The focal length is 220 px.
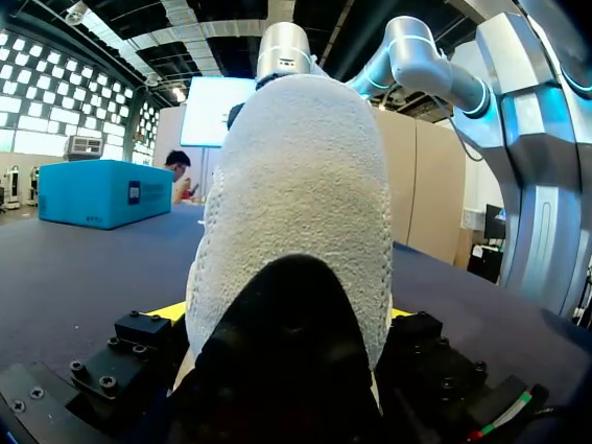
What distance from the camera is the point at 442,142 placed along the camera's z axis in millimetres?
2174

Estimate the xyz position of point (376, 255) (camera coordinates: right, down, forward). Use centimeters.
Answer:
(2.5, 1.0, 6.4)

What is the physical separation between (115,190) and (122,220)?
7.4cm

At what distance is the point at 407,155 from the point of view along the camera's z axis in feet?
7.226

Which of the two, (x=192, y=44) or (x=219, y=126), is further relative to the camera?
(x=192, y=44)

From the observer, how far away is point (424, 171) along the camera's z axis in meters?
2.237

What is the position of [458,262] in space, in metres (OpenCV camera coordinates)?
(2.135, 0.530, 2.273)

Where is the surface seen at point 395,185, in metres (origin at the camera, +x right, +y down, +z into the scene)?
(1.104, -0.398, 2.254)

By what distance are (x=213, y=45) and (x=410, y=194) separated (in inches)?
172.43

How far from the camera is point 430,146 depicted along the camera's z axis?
2186 millimetres

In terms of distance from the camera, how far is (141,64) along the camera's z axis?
3255 millimetres

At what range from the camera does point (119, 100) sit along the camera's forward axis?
3862mm

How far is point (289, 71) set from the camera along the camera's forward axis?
0.294m

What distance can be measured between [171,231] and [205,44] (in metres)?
4.416

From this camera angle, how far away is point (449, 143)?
2.175 m

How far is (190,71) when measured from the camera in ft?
13.173

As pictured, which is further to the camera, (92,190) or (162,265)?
(92,190)

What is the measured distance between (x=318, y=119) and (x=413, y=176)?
102.90 inches

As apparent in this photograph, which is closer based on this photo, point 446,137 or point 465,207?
point 446,137

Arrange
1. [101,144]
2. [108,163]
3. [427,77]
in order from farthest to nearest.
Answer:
[101,144] → [427,77] → [108,163]

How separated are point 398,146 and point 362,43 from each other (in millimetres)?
2321

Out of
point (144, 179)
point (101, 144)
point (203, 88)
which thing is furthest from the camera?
point (101, 144)

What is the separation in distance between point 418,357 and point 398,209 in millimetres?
2523
